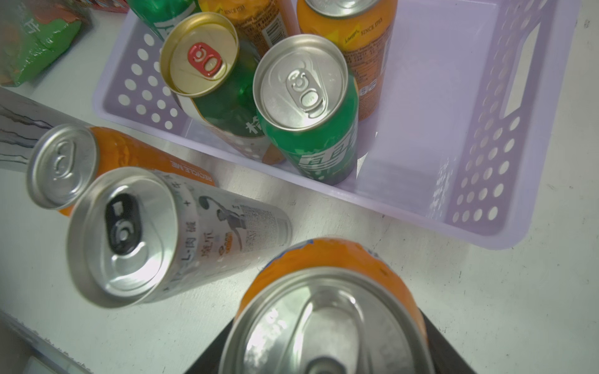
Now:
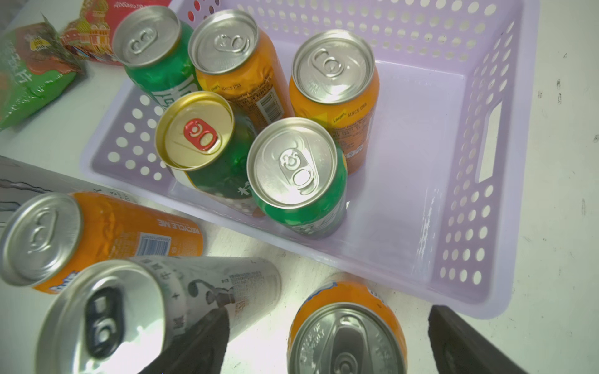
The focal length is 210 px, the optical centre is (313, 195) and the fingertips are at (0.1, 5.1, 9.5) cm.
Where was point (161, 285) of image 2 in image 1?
[173, 191]
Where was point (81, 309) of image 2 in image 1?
[101, 212]
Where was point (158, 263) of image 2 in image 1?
[169, 175]
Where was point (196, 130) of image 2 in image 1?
[200, 55]
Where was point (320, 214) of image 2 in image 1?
[329, 142]
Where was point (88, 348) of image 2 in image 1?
[110, 245]
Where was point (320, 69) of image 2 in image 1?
out of view
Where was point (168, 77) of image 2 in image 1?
[169, 3]
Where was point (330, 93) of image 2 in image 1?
[342, 6]
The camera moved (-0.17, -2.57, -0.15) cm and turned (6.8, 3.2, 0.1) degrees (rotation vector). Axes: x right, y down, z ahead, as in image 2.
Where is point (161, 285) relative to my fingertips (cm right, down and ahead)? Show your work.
Match in image 1: (173, 191)
Lens distortion: small, but non-square pixels can throw off triangulation
Estimated depth ≈ 8.6 cm
Right of the camera ≈ -6.3 cm
Down from the camera ≈ 3.5 cm
From the fingertips = (right, down, depth) - fingertips = (-6.3, 3.5, 8.6) - (0.1, 5.1, 9.5) = (-6.4, -1.6, -0.9) cm
Is that point where the fingertips would close? no
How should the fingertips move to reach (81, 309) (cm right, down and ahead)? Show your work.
Match in image 1: (101, 212)
Lens distortion: small, but non-square pixels can throw off triangulation
Estimated depth ≈ 8.6 cm
Right of the camera ≈ -9.6 cm
Down from the camera ≈ 4.4 cm
From the fingertips = (right, down, depth) - fingertips = (-9.6, 4.4, 8.6) - (0.1, 5.1, 9.5) = (-9.7, -0.7, -0.9) cm
Is that point where the fingertips would close? no
